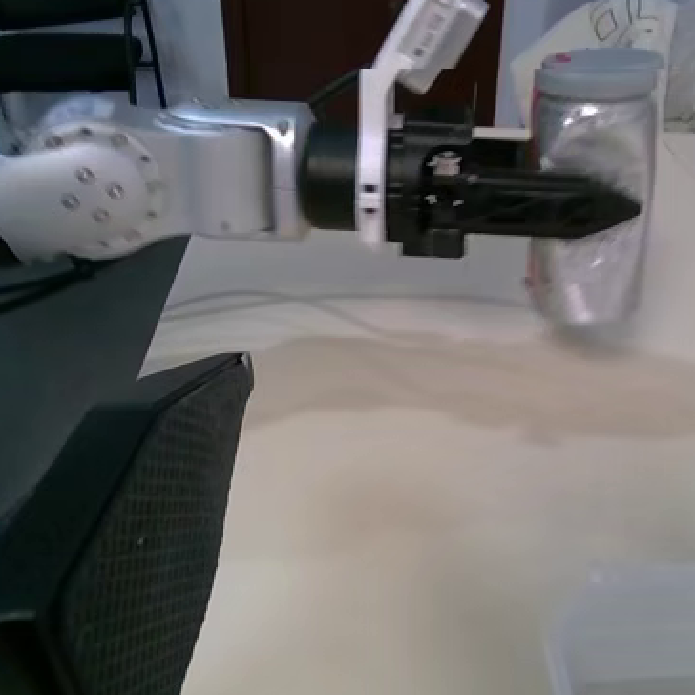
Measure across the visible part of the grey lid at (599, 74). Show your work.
Real span ≈ 4.9 cm
Edges: (537, 74), (657, 74)
Span in pixels = 657 − 537 = 120 px
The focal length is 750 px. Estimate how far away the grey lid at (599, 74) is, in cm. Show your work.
Distance from the camera = focal length × real span / span in pixels = 750 × 4.9 / 120 = 30.6 cm
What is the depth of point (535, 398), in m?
0.37
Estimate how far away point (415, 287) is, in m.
0.45
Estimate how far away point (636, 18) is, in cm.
143.1
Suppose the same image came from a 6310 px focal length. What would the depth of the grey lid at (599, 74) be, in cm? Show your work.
Distance from the camera = focal length × real span / span in pixels = 6310 × 4.9 / 120 = 257.7 cm
